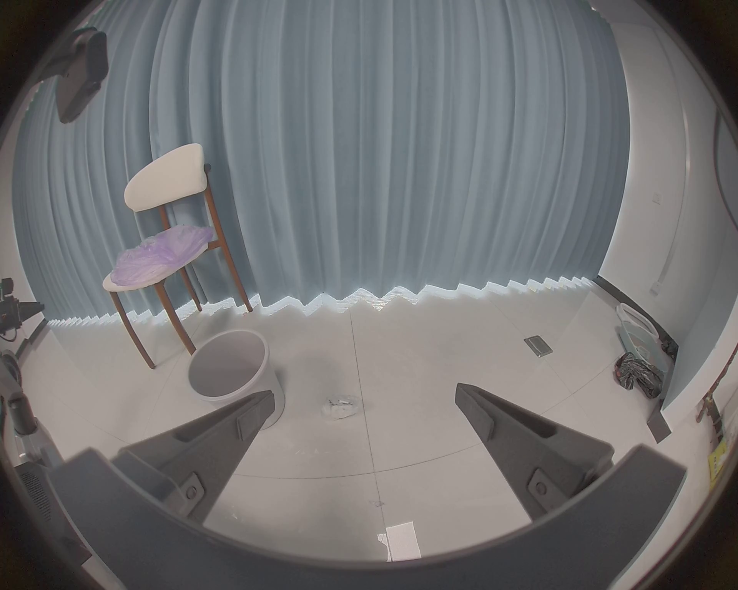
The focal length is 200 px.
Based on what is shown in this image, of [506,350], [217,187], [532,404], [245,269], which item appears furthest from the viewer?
[245,269]

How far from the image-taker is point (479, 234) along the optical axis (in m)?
0.854

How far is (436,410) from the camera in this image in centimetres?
55.8

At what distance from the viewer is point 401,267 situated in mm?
933

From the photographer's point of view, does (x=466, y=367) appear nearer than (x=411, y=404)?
No

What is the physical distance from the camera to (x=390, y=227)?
31.33 inches

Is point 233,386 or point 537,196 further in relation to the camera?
point 537,196

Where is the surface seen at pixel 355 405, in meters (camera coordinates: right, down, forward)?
(-0.037, 0.331, 0.555)

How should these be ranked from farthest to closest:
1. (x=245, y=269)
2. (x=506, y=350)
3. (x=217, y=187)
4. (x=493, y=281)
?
1. (x=493, y=281)
2. (x=245, y=269)
3. (x=506, y=350)
4. (x=217, y=187)

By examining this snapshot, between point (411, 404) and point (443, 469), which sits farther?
point (411, 404)

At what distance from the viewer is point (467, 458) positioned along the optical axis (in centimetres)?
42.3

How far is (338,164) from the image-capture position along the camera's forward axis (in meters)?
0.637

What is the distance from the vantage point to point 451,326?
86.0 cm

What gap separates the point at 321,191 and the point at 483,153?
0.683 m

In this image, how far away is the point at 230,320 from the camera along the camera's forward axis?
2.854 ft

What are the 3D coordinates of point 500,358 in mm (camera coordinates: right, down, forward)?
(539, 258, 697)

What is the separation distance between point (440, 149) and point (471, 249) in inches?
19.04

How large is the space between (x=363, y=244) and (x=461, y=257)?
1.600 feet

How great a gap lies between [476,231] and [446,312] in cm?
41.9

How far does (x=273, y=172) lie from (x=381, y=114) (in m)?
0.439

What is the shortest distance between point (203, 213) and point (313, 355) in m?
0.804

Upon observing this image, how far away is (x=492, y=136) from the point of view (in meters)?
0.594

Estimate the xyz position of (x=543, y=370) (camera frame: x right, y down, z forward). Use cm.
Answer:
(72.4, 30.9, 62.3)
